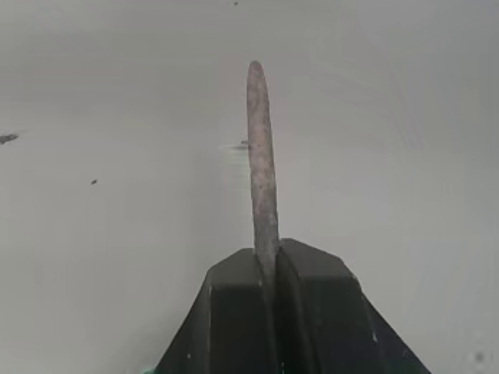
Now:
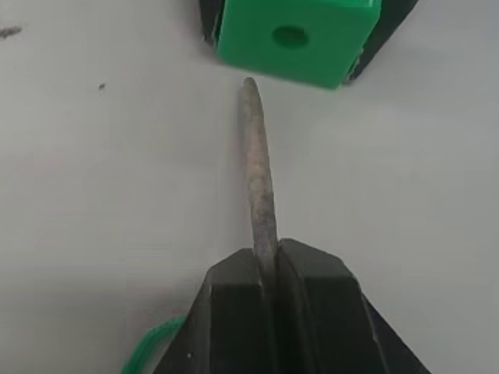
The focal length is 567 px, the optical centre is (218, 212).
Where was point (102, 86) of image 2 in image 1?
[95, 181]
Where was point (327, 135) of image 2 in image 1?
[299, 213]
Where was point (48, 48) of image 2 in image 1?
[43, 150]
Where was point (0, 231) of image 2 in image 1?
[5, 315]
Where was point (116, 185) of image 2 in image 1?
[113, 267]
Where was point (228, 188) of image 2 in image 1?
[216, 263]
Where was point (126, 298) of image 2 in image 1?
[130, 370]
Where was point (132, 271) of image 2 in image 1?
[134, 344]
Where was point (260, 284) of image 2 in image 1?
on the gripper
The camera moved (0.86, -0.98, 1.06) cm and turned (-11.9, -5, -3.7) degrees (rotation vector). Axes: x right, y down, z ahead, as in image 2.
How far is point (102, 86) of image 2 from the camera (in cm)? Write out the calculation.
Same point in image 1: (95, 181)
Lens distortion: small
With the camera's turn undone = (95, 181) rotated by (11.9, 5, 3.7) degrees = (149, 55)
Disparity in x = 149 - 102 = 47 px
Pixels from centre = 149 - 218 = -69 px
Depth = (focal length * move right - pixels from centre * move ahead) / disparity = (567 * 0.86 - (-69) * 1.06) / 47 = (487.62 - (-73.14)) / 47 = 560.76 / 47 = 11.9 cm
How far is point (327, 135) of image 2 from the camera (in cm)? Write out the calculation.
Same point in image 1: (299, 213)
Lens distortion: small
With the camera's turn undone = (299, 213) rotated by (11.9, 5, 3.7) degrees = (356, 100)
Disparity in y = 100 - 135 = -35 px
Pixels from centre = 100 - 212 = -112 px
Depth = (focal length * move down - pixels from centre * move ahead) / disparity = (567 * (-0.98) - (-112) * 1.06) / (-35) = (-555.66 - (-118.72)) / (-35) = -436.94 / (-35) = 12.5 cm
